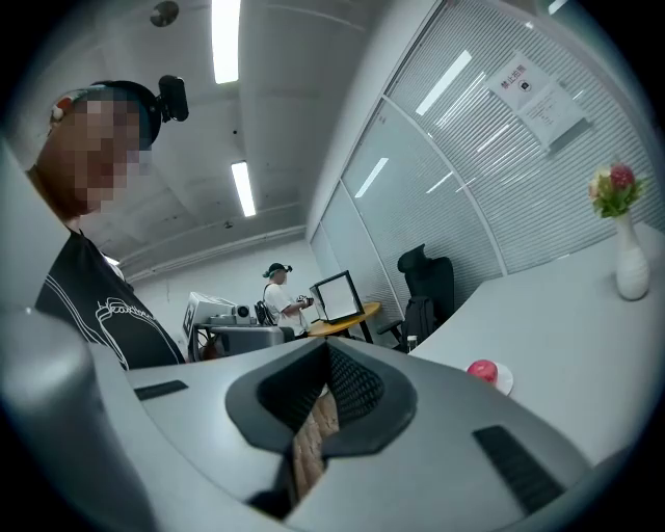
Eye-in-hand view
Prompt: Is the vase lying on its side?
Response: No, it is not.

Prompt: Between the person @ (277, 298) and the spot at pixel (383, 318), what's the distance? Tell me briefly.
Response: 4.5 feet

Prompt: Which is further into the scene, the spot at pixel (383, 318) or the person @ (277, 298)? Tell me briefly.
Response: Farther: the spot at pixel (383, 318)

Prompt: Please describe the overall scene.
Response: The photo shows an indoor, office-like room with bright ceiling lights and glass partitions fitted with blinds, seen through a wide-angle lens above a pale table. A person in a dark top stands close by on the left, while another in a white top stands farther back near a wooden-topped table. Flowers in a white vase and a red object on a plate are on the right, and a dark gripper is in the foreground.

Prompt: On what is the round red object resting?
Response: The round red object is resting on a small white plate.

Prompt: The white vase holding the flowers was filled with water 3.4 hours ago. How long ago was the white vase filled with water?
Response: 3.4 hours ago.

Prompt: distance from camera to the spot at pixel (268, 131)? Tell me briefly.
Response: It's 6.4 feet away.

